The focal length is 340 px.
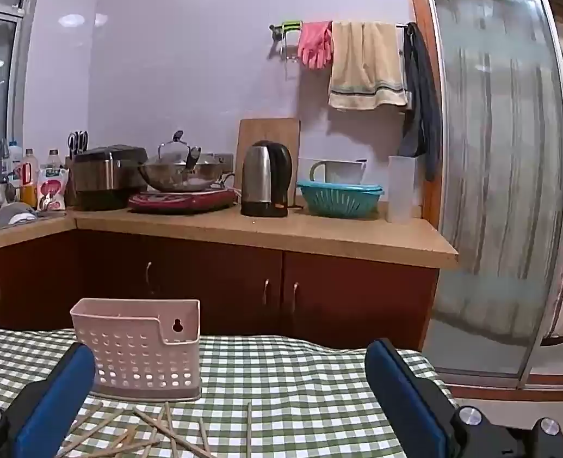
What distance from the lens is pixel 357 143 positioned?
1242 mm

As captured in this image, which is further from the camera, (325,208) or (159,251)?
(325,208)

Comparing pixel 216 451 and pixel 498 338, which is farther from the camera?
pixel 498 338

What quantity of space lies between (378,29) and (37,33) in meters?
1.592

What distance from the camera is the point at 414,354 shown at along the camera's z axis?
23.62 inches

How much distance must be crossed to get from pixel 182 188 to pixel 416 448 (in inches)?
42.62

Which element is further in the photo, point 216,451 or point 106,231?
point 106,231

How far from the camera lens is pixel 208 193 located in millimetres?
1082

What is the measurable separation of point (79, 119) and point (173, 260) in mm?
1245

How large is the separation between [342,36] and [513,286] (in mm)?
1371

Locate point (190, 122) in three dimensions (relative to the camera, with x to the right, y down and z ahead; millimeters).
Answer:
(-400, -489, 1420)

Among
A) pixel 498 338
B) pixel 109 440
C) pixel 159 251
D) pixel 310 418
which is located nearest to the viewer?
pixel 109 440

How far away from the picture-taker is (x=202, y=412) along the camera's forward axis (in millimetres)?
418

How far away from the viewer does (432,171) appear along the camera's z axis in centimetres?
108.2

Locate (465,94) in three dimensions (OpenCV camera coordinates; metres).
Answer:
(0.893, -0.638, 1.318)

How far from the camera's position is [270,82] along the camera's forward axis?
1295 mm

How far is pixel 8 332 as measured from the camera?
1.716ft

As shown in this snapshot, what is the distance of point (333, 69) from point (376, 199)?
505 mm

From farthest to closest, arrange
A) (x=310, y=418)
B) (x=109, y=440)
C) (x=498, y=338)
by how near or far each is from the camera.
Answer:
(x=498, y=338) > (x=310, y=418) > (x=109, y=440)

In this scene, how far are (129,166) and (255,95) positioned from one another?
1.950ft

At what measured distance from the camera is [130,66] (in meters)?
1.460

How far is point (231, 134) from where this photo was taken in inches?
54.19

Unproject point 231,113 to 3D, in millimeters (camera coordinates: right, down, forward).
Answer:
(-202, -499, 1361)
